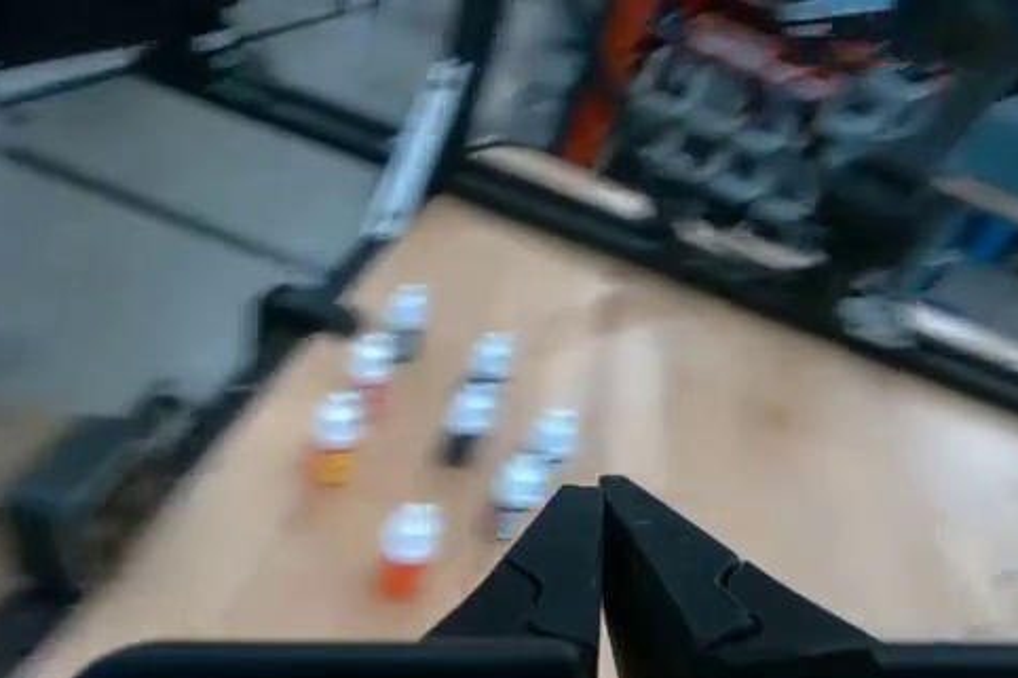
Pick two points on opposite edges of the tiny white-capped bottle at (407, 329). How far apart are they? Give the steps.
Real size ≈ 4.5 cm
Endpoints: (407, 286), (407, 360)
Apparent size = 360 − 286 = 74 px
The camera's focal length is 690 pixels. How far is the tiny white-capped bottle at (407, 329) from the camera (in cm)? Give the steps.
Distance from the camera = focal length × real size ÷ apparent size = 690 × 4.5 ÷ 74 = 42.0 cm
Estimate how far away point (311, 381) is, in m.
0.370
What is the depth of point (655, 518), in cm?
8.7
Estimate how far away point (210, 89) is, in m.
0.594
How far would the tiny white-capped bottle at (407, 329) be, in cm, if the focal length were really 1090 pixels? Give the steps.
Distance from the camera = focal length × real size ÷ apparent size = 1090 × 4.5 ÷ 74 = 66.3 cm
